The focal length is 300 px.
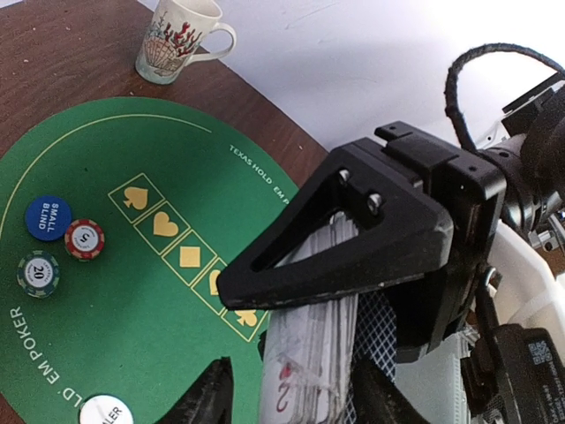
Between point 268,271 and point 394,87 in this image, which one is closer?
point 268,271

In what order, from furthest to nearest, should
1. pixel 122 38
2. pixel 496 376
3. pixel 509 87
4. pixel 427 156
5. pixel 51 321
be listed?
pixel 509 87, pixel 122 38, pixel 51 321, pixel 427 156, pixel 496 376

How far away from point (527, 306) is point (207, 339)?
28.0 centimetres

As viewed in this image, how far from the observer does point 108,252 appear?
0.25 m

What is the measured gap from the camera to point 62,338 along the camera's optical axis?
18.8 cm

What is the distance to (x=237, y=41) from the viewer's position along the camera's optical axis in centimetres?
55.7

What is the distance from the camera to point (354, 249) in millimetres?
89

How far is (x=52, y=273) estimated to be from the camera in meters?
0.20

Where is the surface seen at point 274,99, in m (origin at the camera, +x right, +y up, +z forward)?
(-0.036, 0.274, 0.630)

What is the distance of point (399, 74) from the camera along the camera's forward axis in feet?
1.77

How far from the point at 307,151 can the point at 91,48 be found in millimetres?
446

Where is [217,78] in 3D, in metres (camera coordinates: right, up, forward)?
(-0.139, 0.270, 0.507)

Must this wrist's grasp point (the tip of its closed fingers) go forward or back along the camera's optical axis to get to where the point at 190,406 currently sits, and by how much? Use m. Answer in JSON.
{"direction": "back", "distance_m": 0.032}

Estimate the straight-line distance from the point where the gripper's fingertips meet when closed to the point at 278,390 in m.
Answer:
0.02

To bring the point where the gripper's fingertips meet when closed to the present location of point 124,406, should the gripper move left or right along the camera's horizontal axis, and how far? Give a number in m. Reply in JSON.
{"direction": "left", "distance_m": 0.144}

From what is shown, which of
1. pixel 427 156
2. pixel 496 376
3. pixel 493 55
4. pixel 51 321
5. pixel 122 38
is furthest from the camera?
pixel 493 55

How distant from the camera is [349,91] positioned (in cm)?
59.0

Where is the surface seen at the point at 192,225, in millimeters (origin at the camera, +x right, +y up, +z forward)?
(-115, -5, 333)

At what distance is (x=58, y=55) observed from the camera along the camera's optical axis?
0.952 ft

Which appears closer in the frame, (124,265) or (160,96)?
(124,265)

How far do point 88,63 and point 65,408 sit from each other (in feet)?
1.42

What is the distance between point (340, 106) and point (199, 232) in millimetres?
443

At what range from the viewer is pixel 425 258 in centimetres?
8.4

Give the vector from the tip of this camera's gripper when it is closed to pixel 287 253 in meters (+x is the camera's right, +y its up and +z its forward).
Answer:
(-0.002, 0.040, 0.024)

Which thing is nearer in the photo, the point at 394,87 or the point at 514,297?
the point at 514,297

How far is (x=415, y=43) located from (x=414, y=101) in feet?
0.42

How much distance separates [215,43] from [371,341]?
2.183ft
